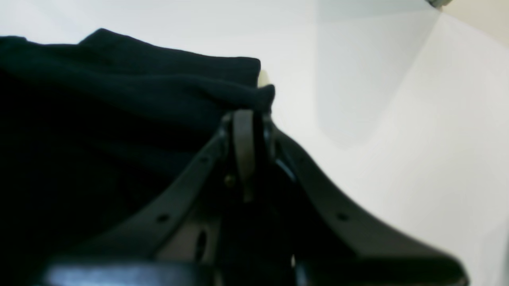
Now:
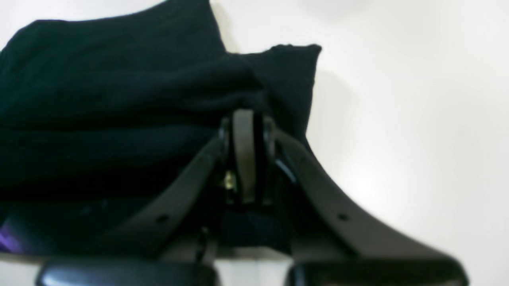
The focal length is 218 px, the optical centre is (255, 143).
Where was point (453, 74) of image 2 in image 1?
[424, 203]
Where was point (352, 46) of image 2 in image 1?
[354, 166]
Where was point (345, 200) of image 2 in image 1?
on the gripper
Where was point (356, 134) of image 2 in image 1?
hidden
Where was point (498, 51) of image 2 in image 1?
[457, 189]
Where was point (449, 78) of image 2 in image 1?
[420, 205]
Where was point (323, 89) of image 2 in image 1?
hidden
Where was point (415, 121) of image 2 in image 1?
hidden
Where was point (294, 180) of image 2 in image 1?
on the gripper
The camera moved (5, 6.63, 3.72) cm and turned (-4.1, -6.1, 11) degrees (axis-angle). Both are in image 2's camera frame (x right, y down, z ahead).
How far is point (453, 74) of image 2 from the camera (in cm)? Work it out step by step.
Match in image 1: (424, 203)
Lens distortion: small
Without the rotation = (424, 203) rotated by (4.1, 6.1, -11) degrees = (470, 153)
Disparity in y = 153 − 74 = 79 px
Pixels from centre = 153 − 143 = 10 px
Depth = (focal length × move down − pixels from centre × move ahead) ÷ disparity = (218 × 6.63 − 10 × 3.72) ÷ 79 = (1445.34 − 37.2) ÷ 79 = 1408.14 ÷ 79 = 17.8 cm
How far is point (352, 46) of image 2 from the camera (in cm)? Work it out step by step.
Match in image 1: (354, 166)
Lens distortion: small
Without the rotation = (354, 166) rotated by (4.1, 6.1, -11) degrees = (384, 129)
Disparity in y = 129 − 46 = 83 px
Pixels from centre = 129 − 143 = -14 px
Depth = (focal length × move down − pixels from centre × move ahead) ÷ disparity = (218 × 6.63 − (-14) × 3.72) ÷ 83 = (1445.34 − (-52.08)) ÷ 83 = 1497.42 ÷ 83 = 18.0 cm
